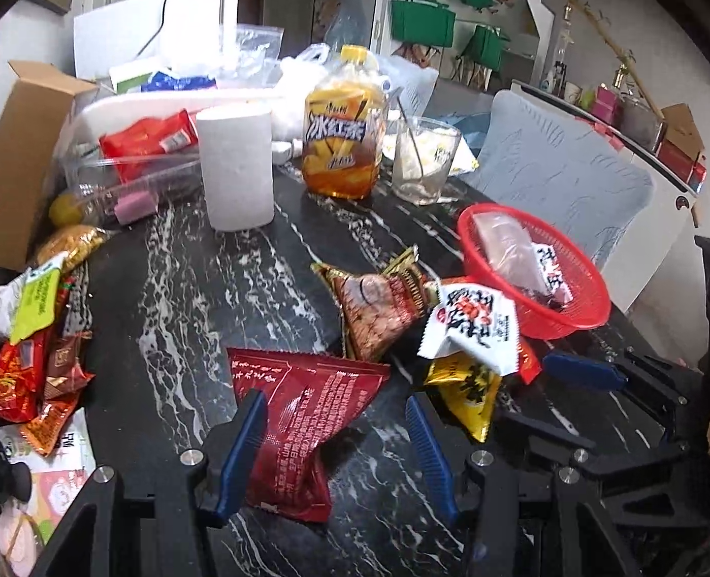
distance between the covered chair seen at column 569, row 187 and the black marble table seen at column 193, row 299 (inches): 29.0
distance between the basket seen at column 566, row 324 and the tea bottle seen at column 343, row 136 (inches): 11.9
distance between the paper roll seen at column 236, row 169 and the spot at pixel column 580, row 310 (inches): 14.8
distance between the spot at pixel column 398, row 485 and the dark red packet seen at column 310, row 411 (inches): 3.0
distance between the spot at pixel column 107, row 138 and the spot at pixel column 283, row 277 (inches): 13.3
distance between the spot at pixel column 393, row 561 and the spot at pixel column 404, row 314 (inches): 6.1
